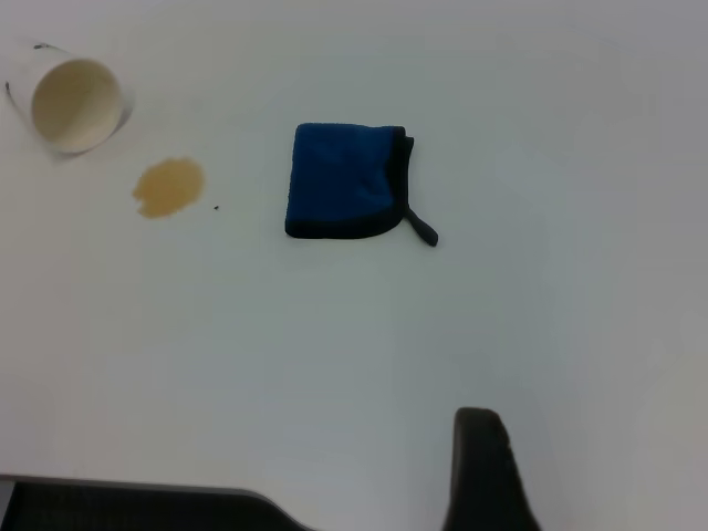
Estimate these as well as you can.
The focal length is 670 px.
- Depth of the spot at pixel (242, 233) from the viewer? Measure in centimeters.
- The spot at pixel (242, 233) sits about 57.9 centimeters away.
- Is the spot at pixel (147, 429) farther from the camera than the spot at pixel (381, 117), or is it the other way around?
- The spot at pixel (381, 117) is further away.
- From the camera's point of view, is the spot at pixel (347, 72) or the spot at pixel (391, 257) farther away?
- It's the spot at pixel (347, 72).
